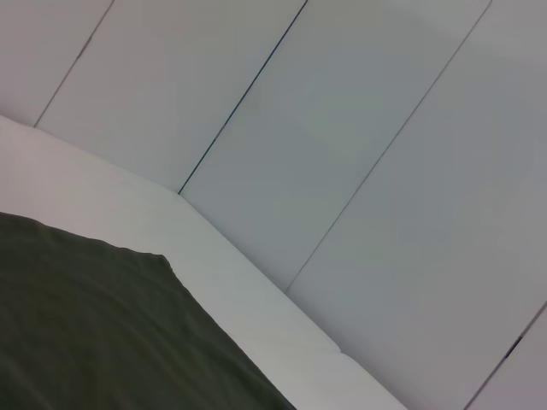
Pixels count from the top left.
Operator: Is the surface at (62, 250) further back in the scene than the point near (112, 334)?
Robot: yes
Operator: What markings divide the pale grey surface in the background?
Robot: Thin, dark, straight lines.
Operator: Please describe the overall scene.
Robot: The view is tilted and shows a pale grey panelled surface rising behind a white surface. A dark green cloth occupies the lower left corner. The scene is otherwise sparse, with no other distinct objects in view.
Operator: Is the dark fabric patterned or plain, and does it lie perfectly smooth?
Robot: The fabric is plain and appears slightly creased rather than perfectly smooth.
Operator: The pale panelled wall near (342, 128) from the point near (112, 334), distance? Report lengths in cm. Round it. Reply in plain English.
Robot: approx 76 cm
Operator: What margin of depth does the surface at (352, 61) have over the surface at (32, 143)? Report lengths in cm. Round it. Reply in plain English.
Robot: It's 26 cm deeper.
